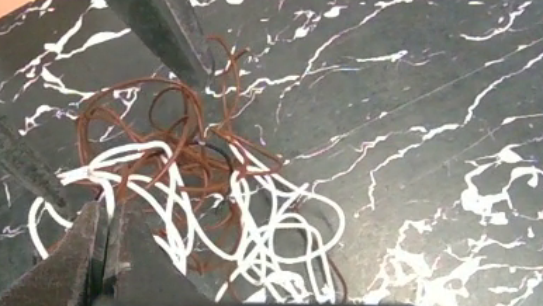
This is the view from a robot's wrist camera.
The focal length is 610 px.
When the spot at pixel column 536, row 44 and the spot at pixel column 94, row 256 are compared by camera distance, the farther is the spot at pixel column 536, row 44.
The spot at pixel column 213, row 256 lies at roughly 0.348m from the camera.
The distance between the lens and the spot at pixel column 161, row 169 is 0.356m.
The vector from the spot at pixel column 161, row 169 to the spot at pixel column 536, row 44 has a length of 0.217m.
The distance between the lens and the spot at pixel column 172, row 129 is 0.367m.
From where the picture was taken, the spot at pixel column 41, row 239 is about 0.358m away.
